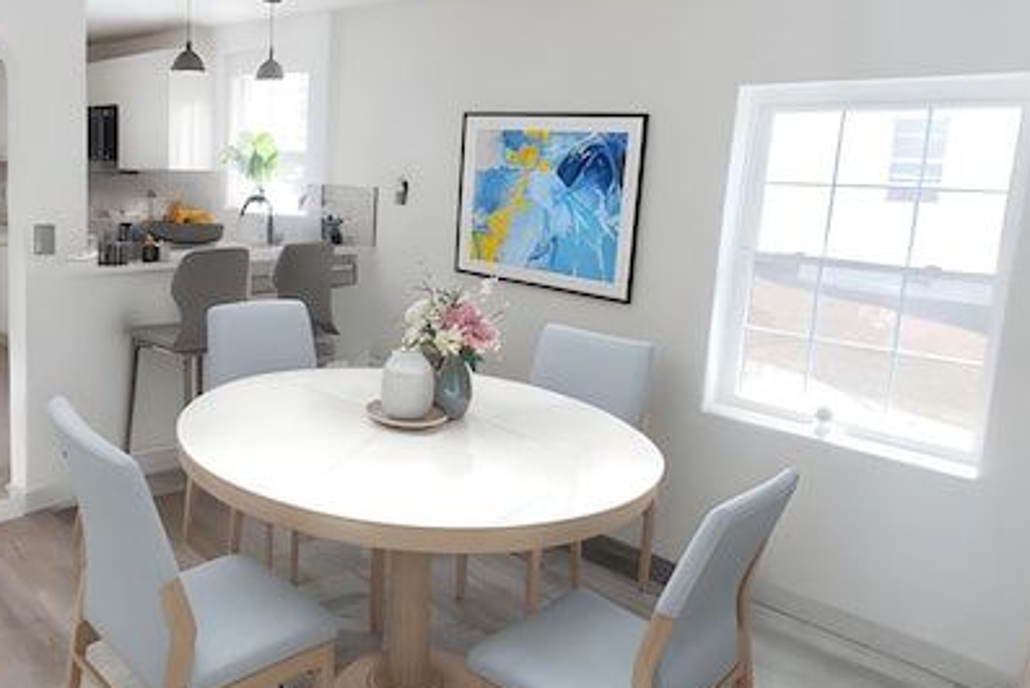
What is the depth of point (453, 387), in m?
2.26
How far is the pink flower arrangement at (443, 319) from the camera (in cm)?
223.6
